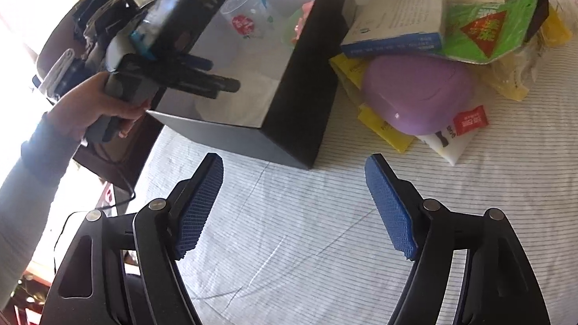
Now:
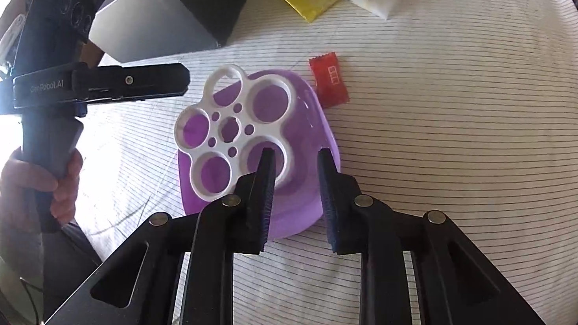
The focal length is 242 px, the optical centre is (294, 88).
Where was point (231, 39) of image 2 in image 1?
[318, 163]
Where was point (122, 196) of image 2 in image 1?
[211, 278]
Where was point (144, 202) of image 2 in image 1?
[236, 289]
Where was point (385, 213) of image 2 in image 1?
on the gripper
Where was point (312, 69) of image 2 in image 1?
hidden
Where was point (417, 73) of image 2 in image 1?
hidden
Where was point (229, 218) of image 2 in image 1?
on the gripper
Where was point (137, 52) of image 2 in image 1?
[216, 146]
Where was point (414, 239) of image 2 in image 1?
on the gripper
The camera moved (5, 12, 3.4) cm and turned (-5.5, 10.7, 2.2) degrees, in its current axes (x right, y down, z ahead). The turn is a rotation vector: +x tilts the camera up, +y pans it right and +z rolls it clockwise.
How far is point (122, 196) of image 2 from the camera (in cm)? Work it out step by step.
In image 1: (211, 278)
Lens distortion: too large to triangulate
Estimated depth: about 21.1 cm
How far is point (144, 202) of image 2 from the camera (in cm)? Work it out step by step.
In image 1: (236, 289)
Lens distortion: too large to triangulate
Estimated depth: about 19.7 cm
